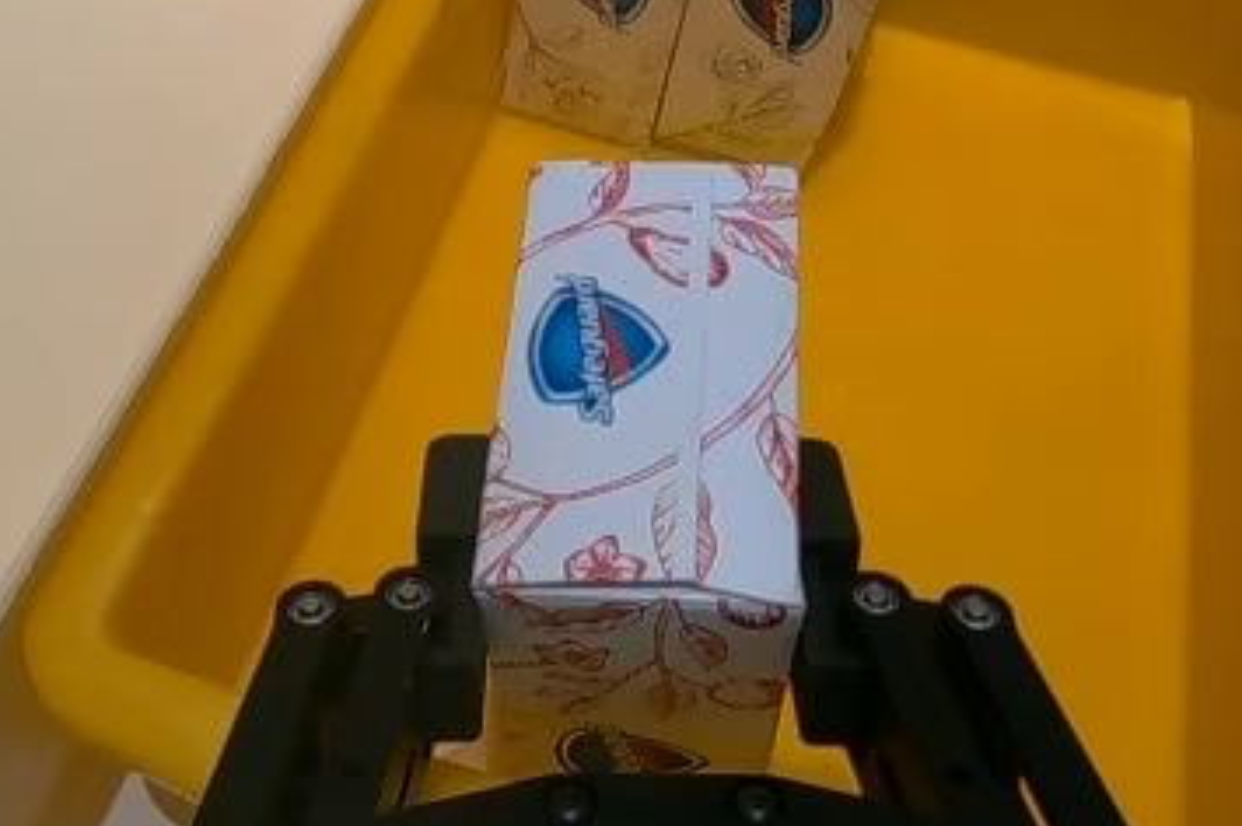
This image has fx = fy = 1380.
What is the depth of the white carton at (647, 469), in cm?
15.3
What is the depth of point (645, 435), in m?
0.152
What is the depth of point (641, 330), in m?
0.158
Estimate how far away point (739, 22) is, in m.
0.276
